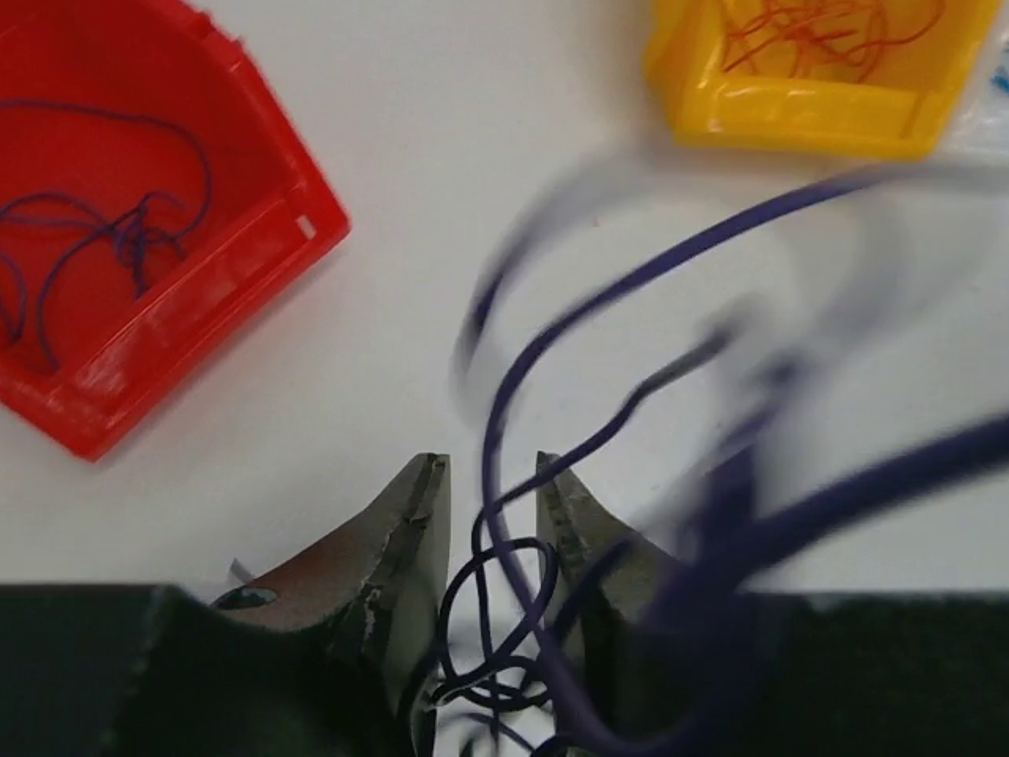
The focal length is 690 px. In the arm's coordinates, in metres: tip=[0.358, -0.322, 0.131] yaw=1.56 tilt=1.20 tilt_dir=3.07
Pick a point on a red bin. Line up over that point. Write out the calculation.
Red bin: at (201, 341)
Spot straight below the gripper: (445, 528)
Offset right in the image ≈ -0.085 m
Offset up in the image ≈ 0.053 m
Image right, in the arm's axes = (cos(yaw), sin(yaw)) = (cos(1.56), sin(1.56)) = (0.011, 1.000)
Image up, in the arm's axes = (-sin(yaw), cos(yaw)) = (-1.000, 0.011)
Move = offset right × image right + offset up × image up = -0.085 × (0.011, 1.000) + 0.053 × (-1.000, 0.011) = (-0.054, -0.084) m
Goal = tip + move = (0.358, -0.322) + (-0.054, -0.084) = (0.304, -0.406) m
Distance to move = √((-0.054)² + (-0.084)²) = 0.100 m
Lined up before the move (within 0.02 m)? 0.100 ≥ 0.02, so no
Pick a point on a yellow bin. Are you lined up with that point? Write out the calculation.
Yellow bin: at (800, 119)
Spot straight below the gripper: (445, 528)
Offset right in the image ≈ 0.139 m
Offset up in the image ≈ 0.168 m
Image right, in the arm's axes = (cos(yaw), sin(yaw)) = (cos(1.56), sin(1.56)) = (0.011, 1.000)
Image up, in the arm's axes = (-sin(yaw), cos(yaw)) = (-1.000, 0.011)
Move = offset right × image right + offset up × image up = 0.139 × (0.011, 1.000) + 0.168 × (-1.000, 0.011) = (-0.166, 0.141) m
Goal = tip + move = (0.358, -0.322) + (-0.166, 0.141) = (0.192, -0.181) m
Distance to move = √((-0.166)² + 0.141²) = 0.218 m
Lined up (within 0.02 m)? 0.218 ≥ 0.02, so no
